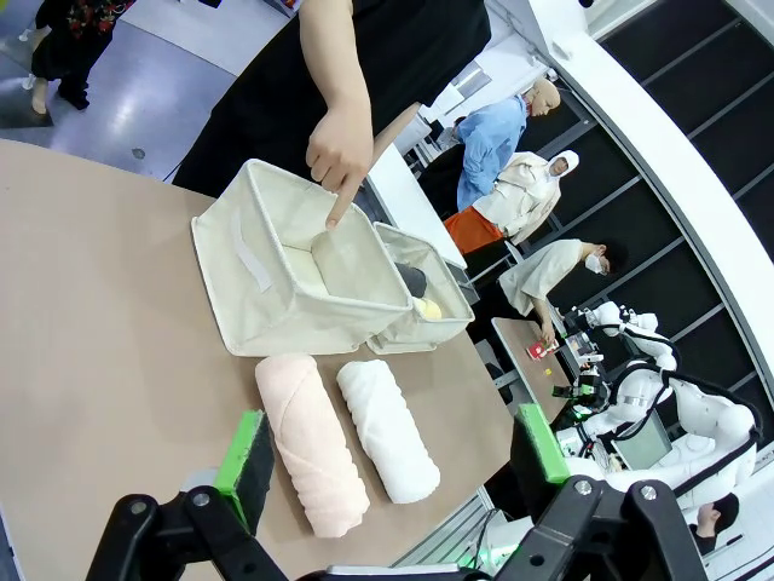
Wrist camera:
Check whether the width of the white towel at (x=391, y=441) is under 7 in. Yes
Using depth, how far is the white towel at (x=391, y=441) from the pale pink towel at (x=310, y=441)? approx 6.0 in
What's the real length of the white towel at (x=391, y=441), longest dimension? I'd say 8.3 in.
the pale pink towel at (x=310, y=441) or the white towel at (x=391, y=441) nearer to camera The pale pink towel is closest.
